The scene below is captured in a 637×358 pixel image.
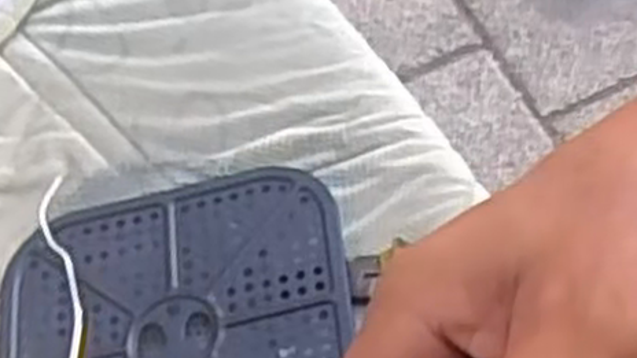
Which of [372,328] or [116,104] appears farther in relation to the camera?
[116,104]

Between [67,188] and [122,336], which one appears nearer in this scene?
[122,336]

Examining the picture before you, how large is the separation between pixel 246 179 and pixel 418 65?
548 millimetres

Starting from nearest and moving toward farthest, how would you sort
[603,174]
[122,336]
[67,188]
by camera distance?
[603,174] → [122,336] → [67,188]

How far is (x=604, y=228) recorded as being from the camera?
268mm

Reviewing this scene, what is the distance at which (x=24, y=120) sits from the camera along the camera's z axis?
31.16 inches

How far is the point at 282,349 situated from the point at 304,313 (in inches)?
1.02

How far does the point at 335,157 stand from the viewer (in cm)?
72.8

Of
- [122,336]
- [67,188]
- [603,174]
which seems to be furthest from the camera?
[67,188]

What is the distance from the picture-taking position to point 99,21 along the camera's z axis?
0.820 meters

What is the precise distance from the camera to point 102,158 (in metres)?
0.772

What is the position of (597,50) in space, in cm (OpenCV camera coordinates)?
(32.2, -15.1, 123.2)

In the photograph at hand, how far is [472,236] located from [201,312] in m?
0.422

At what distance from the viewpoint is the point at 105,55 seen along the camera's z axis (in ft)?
2.646

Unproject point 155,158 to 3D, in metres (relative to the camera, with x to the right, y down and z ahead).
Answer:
(-0.107, -0.013, 0.763)

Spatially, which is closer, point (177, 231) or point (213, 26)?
point (177, 231)

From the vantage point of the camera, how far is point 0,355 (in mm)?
694

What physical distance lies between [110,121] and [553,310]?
0.564m

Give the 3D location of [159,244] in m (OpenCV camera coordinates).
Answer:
(-0.099, 0.043, 0.720)

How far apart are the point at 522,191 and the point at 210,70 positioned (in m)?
0.523

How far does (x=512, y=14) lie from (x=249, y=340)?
72.5 cm

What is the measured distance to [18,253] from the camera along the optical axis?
0.729 meters

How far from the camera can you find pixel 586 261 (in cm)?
26.3
